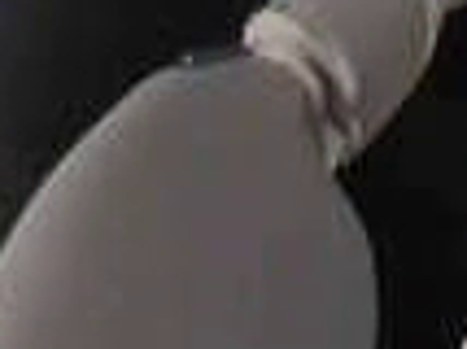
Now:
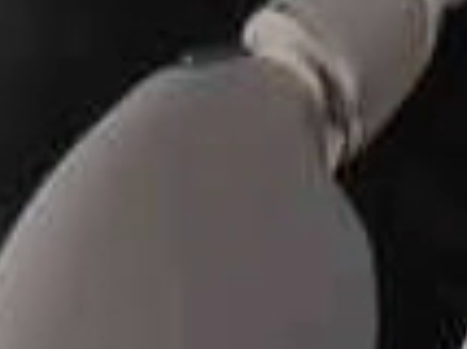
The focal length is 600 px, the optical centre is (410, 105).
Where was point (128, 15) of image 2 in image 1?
out of view
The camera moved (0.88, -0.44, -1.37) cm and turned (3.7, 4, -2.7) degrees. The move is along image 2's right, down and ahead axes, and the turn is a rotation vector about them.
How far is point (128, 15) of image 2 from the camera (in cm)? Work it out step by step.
Same point in image 1: out of view, so can't triangulate
Depth ≈ 86.6 cm
